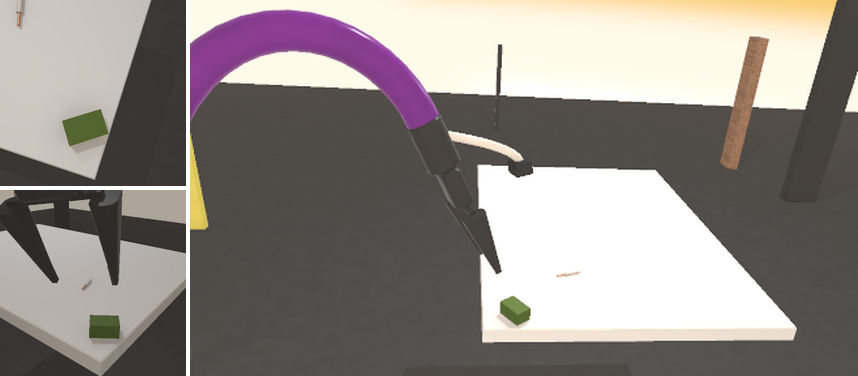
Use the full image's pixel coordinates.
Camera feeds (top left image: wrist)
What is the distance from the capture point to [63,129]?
0.820 feet

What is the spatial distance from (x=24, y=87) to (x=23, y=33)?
72 mm

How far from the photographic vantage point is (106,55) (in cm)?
27.2

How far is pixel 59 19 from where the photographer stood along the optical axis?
10.61 inches

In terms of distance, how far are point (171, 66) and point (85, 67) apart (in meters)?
0.883

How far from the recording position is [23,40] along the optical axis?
0.258 meters

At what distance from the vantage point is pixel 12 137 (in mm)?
239

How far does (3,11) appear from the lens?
0.259 meters

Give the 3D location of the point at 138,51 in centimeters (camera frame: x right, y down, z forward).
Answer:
(22.8, -20.8, 102.3)

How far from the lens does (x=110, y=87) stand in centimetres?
26.7

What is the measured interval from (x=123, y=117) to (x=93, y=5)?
738 mm

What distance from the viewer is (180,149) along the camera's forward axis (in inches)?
38.78

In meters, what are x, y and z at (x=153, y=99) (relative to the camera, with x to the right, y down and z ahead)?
(0.299, 0.030, 1.000)

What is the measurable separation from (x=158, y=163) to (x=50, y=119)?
2.792 feet
